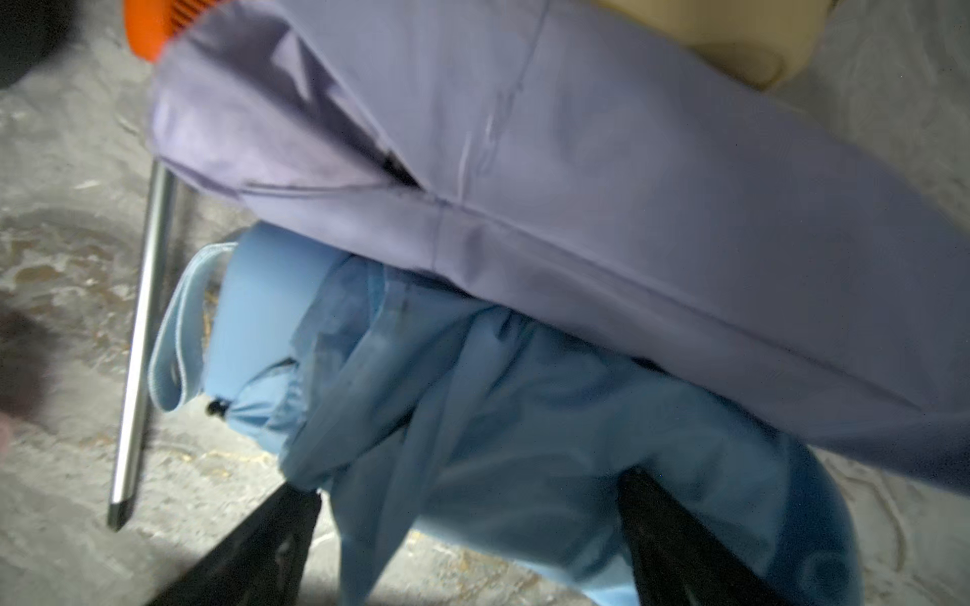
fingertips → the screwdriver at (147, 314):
112 mm
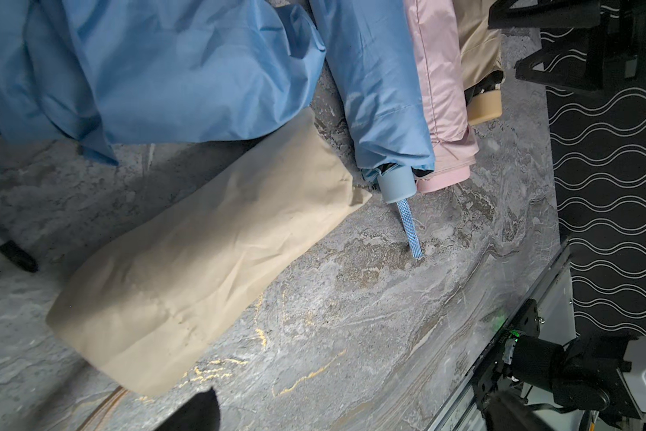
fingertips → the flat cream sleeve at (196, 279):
97 mm
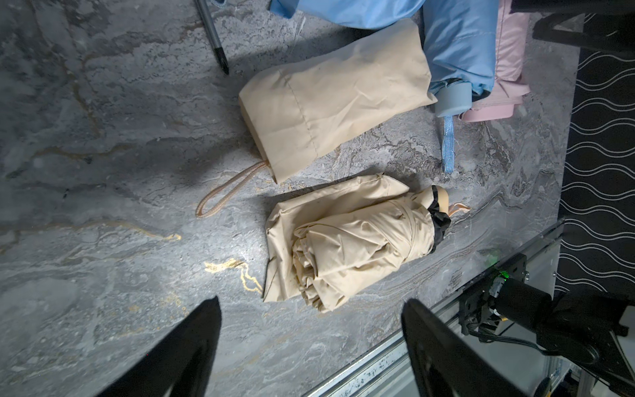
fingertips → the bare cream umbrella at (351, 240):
86 mm
